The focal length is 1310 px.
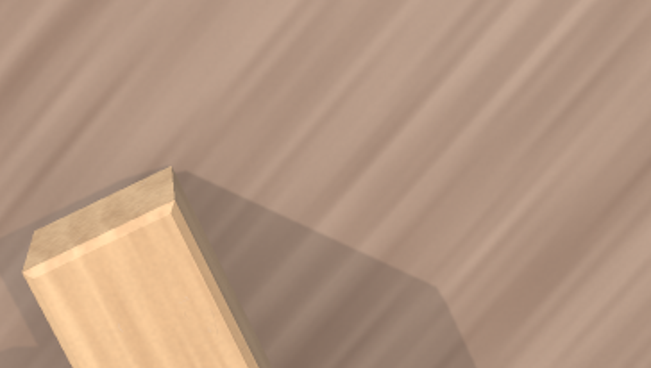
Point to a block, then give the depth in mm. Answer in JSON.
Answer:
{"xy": [179, 361], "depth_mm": 198}

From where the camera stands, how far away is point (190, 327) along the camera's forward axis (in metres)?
0.197

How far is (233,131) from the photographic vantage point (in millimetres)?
217

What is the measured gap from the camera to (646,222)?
0.230 metres

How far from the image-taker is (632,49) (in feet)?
0.730
